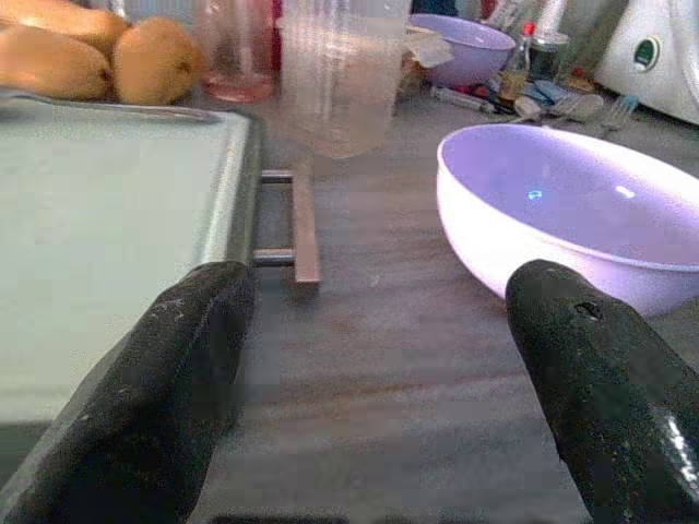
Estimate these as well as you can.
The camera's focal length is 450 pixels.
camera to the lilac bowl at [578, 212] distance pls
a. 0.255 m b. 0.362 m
a

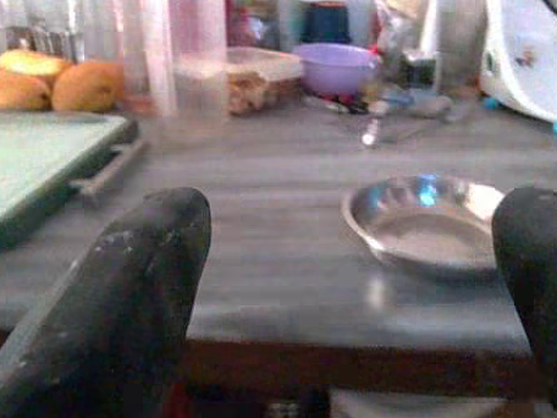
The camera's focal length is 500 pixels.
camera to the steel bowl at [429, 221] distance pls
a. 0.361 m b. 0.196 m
a

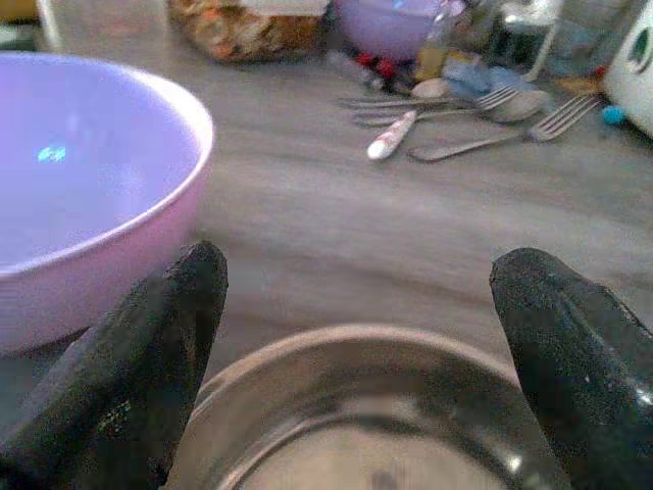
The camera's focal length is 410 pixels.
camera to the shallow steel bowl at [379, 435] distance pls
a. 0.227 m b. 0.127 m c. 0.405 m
b

